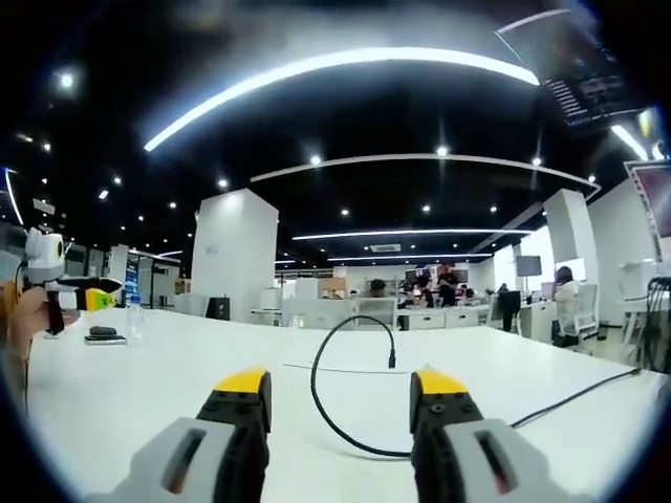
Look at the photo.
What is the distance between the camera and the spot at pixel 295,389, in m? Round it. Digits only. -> 0.35
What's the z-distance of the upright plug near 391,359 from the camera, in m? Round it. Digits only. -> 0.45
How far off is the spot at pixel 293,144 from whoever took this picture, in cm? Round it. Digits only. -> 260
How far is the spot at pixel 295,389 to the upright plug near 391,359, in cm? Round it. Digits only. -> 22
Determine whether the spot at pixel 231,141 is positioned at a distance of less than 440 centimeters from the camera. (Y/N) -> Y
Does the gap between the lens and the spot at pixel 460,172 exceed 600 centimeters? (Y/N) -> N
